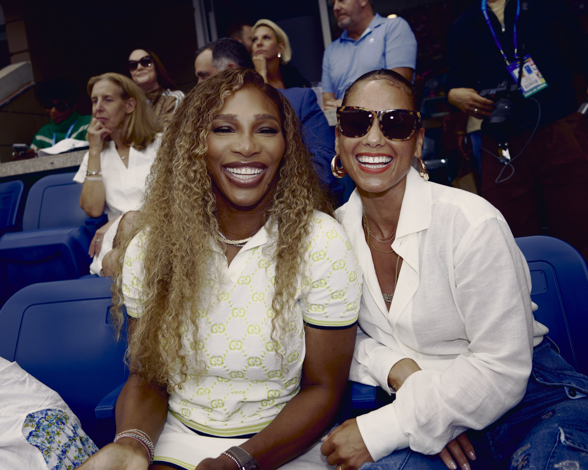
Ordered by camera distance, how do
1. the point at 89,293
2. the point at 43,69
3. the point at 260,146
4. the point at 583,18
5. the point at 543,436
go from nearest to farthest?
the point at 543,436 → the point at 260,146 → the point at 89,293 → the point at 583,18 → the point at 43,69

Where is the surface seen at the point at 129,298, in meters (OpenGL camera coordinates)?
(-0.49, -0.19, -1.36)

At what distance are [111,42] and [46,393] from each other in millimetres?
7898

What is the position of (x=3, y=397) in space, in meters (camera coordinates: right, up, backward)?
(-0.73, -0.41, -1.16)

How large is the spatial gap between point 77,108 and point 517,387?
7675 mm

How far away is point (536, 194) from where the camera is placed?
231cm

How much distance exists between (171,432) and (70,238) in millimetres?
1524

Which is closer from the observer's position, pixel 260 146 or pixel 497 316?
pixel 497 316

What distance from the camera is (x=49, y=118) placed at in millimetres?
6527

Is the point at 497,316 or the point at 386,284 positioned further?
the point at 386,284

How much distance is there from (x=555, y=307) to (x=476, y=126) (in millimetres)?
1380

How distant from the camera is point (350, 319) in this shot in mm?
1249

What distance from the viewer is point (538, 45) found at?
2199 mm

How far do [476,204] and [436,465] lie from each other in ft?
2.13

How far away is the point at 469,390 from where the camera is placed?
108cm

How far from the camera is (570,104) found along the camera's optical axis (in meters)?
2.18

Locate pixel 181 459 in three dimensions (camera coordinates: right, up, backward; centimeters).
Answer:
(-29, -58, -118)

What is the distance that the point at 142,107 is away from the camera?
2711mm

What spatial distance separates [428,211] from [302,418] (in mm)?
640

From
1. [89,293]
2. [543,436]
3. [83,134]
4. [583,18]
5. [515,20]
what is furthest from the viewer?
[583,18]

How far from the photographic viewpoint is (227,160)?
52.0 inches

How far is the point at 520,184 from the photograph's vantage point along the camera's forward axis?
2.27 metres
